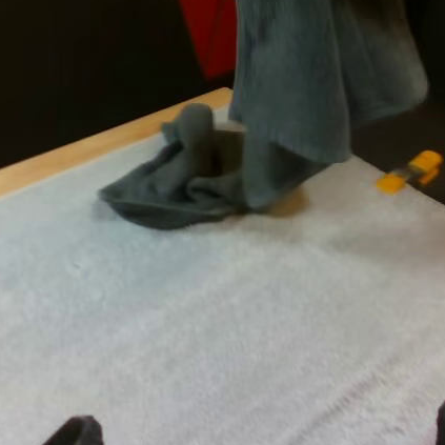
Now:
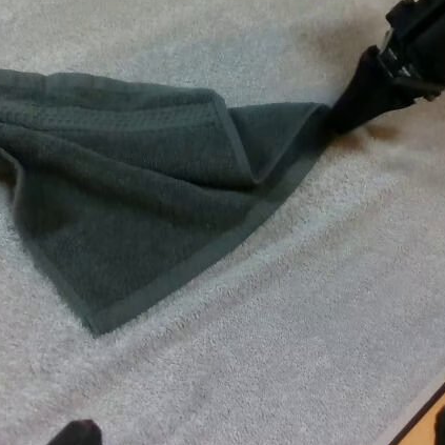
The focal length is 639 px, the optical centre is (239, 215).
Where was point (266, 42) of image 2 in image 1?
[322, 279]
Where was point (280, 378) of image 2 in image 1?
out of view
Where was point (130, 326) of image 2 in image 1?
out of view
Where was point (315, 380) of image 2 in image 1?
out of view
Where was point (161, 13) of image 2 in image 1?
[226, 269]
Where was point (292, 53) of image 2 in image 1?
[347, 285]
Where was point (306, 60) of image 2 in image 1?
[361, 290]
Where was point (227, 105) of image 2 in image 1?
hidden
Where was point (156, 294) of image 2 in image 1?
out of view
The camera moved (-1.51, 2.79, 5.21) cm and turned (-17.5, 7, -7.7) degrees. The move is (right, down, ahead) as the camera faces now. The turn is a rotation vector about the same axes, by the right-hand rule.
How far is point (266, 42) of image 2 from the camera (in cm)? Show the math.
Match in image 1: (322, 279)
Lens distortion: small
Corrected for the turn = (322, 279) rotated by (17.5, -7, 7.7) degrees = (248, 88)
Parallax in y = 88 - 42 = 46 px
Pixels from centre = 88 - 215 = -127 px
Depth = (focal length * move down - pixels from centre * move ahead) / parallax = (639 * 2.79 - (-127) * 5.21) / 46 = (1782.81 - (-661.67)) / 46 = 2444.48 / 46 = 53.1 cm
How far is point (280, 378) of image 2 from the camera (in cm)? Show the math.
Match in image 1: out of view, so can't triangulate
Depth by eye ~ 40.4 cm
